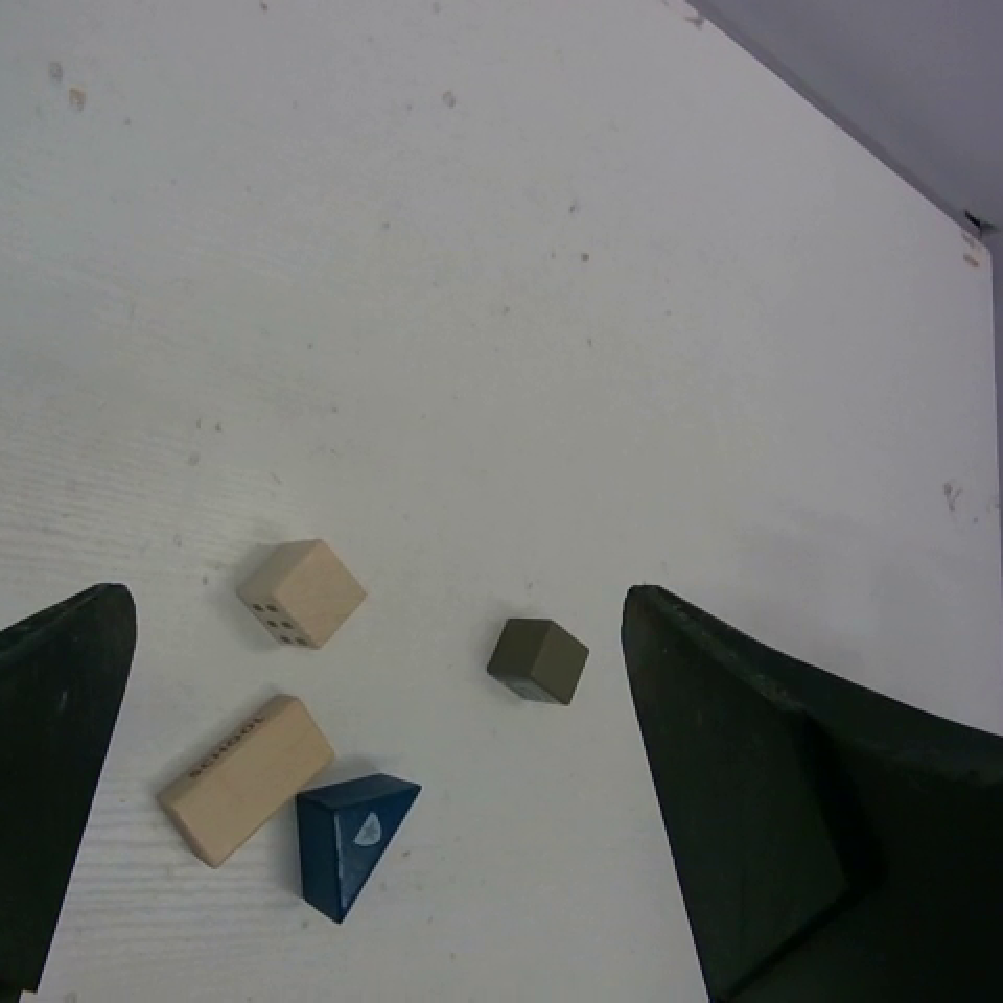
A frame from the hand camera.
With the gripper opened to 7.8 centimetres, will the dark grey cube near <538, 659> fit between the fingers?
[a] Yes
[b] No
[a]
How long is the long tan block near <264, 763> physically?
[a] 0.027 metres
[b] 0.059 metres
[b]
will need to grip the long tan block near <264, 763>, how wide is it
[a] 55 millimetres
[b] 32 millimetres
[b]
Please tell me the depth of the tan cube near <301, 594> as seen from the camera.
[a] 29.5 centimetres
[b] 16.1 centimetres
[a]
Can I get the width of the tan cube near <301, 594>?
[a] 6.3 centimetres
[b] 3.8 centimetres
[b]
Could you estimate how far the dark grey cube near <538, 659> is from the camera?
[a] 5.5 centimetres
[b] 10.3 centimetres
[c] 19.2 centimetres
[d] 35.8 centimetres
[d]
